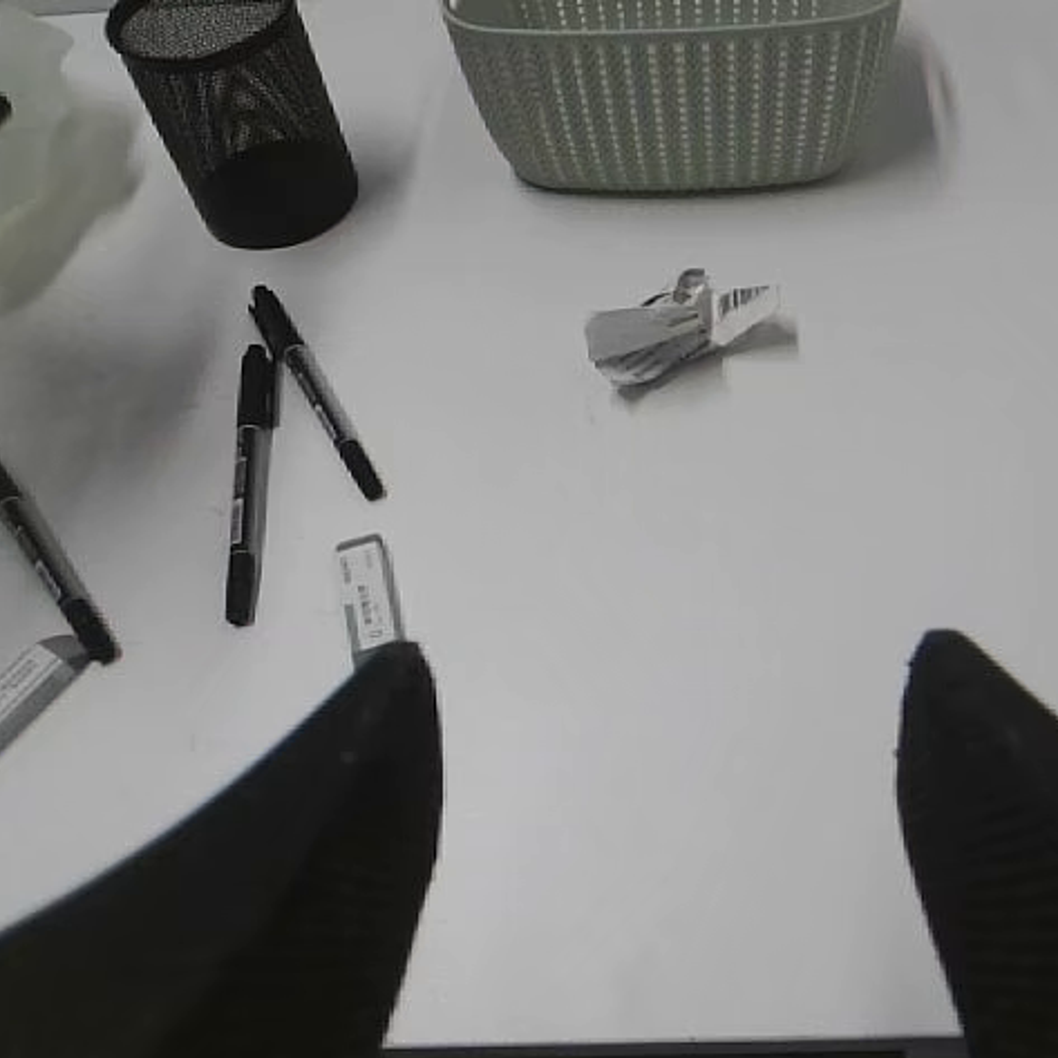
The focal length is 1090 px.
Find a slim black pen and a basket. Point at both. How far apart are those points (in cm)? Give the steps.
Slim black pen: pixel (260, 379), depth ≈ 44.7 cm
Basket: pixel (602, 95), depth ≈ 46.5 cm
Offset across the image ≈ 18.4 cm
Depth offset = 46.5 - 44.7 = 1.8 cm
Total distance = sqrt(offset across the image^2 + depth offset^2) = sqrt(18.4^2 + 1.8^2) = 18.5 cm
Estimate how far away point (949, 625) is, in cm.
36.7
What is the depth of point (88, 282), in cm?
49.8
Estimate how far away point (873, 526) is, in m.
0.39
